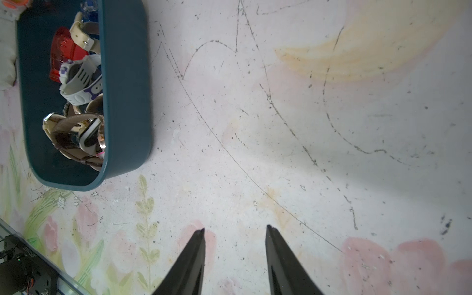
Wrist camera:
Q: how far are the fingertips from the teal storage box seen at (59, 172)?
Options: 560mm | 1180mm | 266mm | 126mm
266mm
